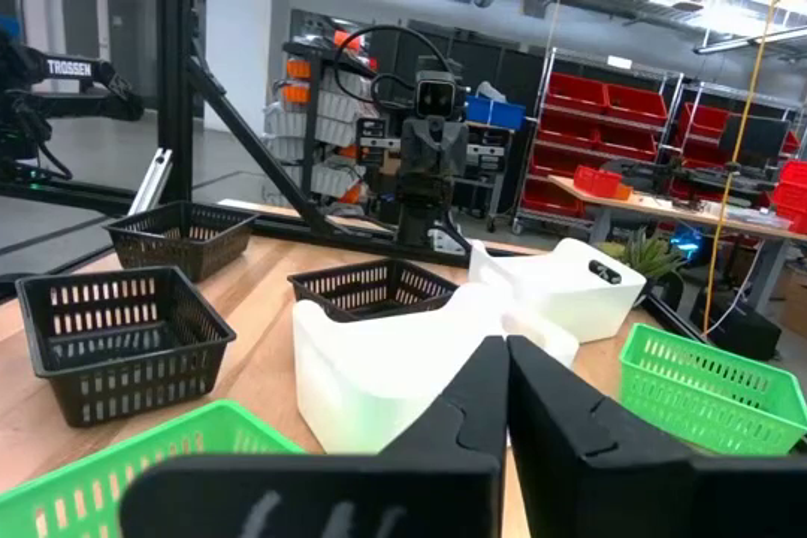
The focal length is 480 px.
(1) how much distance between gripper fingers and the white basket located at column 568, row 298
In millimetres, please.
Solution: roughly 408 mm
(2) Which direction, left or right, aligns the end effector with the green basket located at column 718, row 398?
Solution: right
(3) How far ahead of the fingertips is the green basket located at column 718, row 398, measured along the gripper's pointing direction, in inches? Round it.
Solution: roughly 9 in
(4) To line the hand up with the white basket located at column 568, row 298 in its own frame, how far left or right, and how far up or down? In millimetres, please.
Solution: right 105 mm, down 148 mm
